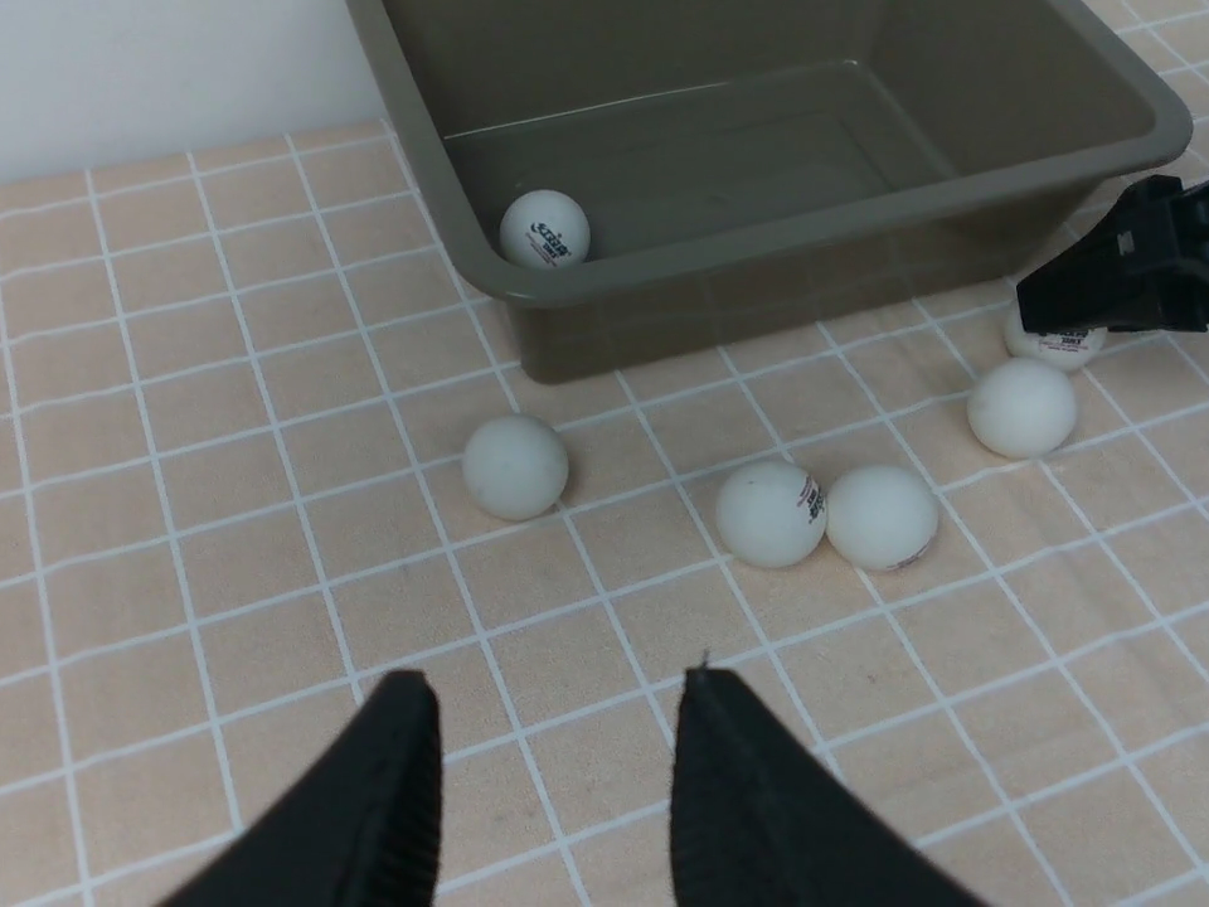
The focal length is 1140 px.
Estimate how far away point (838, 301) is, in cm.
48.9
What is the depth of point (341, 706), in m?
0.39
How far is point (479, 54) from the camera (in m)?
0.55
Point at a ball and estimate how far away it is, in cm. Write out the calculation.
Position in the image: (770, 499)
Edges: (715, 515), (825, 515)
Span in pixels = 825 - 715 = 110 px
Actual span ~ 3.9 cm
Depth = focal length * actual span / span in pixels = 1140 * 3.9 / 110 = 40.4 cm
